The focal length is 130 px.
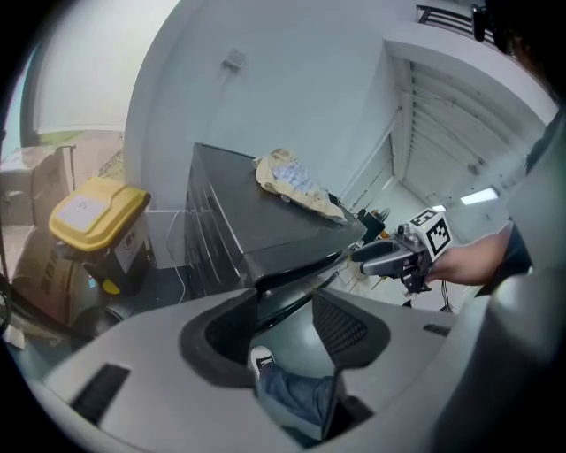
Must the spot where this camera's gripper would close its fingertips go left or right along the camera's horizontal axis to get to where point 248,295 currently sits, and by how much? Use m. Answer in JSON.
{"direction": "left", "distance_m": 0.036}

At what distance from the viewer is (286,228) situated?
22.1cm

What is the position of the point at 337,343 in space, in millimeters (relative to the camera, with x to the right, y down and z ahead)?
(38, 84, 72)

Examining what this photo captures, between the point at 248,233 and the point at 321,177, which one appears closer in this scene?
the point at 248,233

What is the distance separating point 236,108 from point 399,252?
0.847 m

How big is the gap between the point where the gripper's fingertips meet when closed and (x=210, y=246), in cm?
17.7

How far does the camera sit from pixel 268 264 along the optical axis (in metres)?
0.144

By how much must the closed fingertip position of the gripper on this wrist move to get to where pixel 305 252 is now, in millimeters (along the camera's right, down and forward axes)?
(25, -13, 84)

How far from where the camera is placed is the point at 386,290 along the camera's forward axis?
8.055ft

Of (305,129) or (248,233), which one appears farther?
(305,129)

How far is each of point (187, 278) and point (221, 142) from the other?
0.882m

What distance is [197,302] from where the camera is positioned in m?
0.074

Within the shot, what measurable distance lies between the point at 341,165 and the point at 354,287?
6.756 ft

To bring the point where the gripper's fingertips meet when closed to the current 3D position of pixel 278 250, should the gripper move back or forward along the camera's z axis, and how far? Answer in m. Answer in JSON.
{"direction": "forward", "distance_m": 0.059}

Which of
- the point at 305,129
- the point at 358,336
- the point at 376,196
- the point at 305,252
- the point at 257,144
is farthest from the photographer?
the point at 376,196

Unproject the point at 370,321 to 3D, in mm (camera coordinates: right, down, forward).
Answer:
(46, 51, 54)

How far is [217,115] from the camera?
0.495m

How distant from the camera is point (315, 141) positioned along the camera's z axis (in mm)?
951

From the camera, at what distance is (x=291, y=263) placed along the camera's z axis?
16.3 cm

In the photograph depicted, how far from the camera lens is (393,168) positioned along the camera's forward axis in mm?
3391

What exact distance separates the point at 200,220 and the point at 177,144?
0.538m

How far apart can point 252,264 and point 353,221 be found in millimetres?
498

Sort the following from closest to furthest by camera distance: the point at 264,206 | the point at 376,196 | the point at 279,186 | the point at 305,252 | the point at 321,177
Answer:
1. the point at 305,252
2. the point at 264,206
3. the point at 279,186
4. the point at 321,177
5. the point at 376,196

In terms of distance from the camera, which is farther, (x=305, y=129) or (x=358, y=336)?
(x=305, y=129)

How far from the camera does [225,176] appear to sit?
263 mm

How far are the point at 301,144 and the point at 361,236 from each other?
0.832m

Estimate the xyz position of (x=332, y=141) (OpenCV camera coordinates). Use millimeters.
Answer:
(441, -768, 1052)
